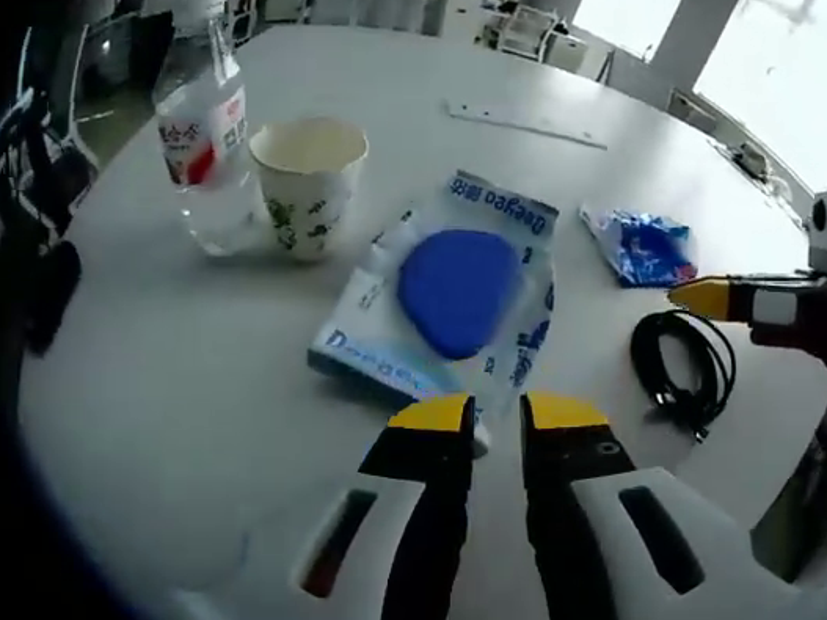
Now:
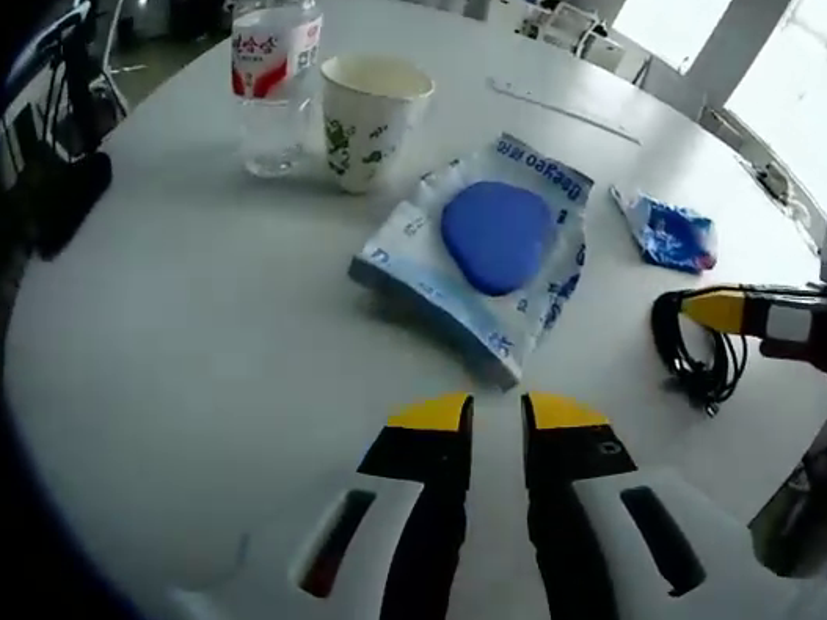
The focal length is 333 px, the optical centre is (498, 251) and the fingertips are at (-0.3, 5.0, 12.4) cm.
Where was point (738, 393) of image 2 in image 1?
[730, 405]
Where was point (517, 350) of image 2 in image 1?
[487, 416]
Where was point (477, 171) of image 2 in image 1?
[432, 221]
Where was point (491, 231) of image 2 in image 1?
[452, 288]
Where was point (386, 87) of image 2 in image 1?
[318, 160]
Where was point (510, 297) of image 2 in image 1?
[476, 358]
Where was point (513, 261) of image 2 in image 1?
[477, 317]
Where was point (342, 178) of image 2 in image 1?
[293, 251]
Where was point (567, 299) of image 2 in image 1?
[537, 350]
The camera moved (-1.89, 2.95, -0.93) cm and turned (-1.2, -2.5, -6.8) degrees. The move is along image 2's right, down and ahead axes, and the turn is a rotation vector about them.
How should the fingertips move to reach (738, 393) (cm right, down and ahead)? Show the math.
Same point in image 1: (730, 405)
Lens distortion: too large to triangulate
Estimated depth: about 22.5 cm
Right of the camera: about 22.0 cm
Down from the camera: about 13.0 cm
From the fingertips = (right, down, depth) - fingertips = (22.0, 13.0, 22.5) - (-0.3, 5.0, 12.4) = (22.3, 8.0, 10.1) cm
Between the fingers? no
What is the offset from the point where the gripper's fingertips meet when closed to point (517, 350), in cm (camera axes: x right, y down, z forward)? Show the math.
Same point in image 1: (487, 416)
Lens distortion: too large to triangulate
Estimated depth: about 16.9 cm
Right of the camera: about 1.0 cm
Down from the camera: about 5.2 cm
From the fingertips = (right, down, depth) - fingertips = (1.0, 5.2, 16.9) - (-0.3, 5.0, 12.4) = (1.3, 0.2, 4.5) cm
Between the fingers? no
